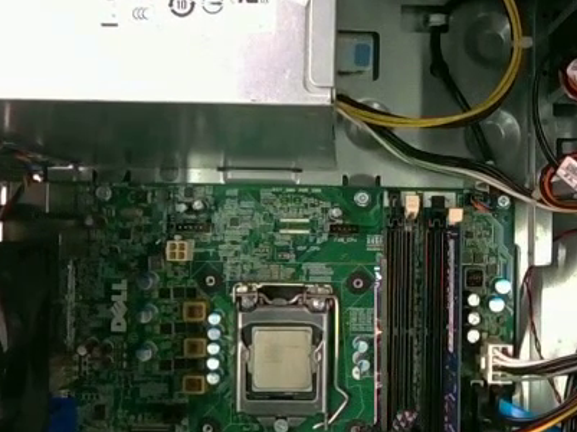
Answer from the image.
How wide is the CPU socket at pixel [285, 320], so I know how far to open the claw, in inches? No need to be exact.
2 inches wide.
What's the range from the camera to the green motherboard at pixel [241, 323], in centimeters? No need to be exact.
I'd say 28 centimeters.
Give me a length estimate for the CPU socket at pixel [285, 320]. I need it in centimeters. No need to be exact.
around 7 centimeters
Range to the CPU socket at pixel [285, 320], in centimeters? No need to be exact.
I'd estimate 29 centimeters.
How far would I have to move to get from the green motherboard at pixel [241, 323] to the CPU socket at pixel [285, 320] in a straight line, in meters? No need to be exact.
It's about 0.02 meters.
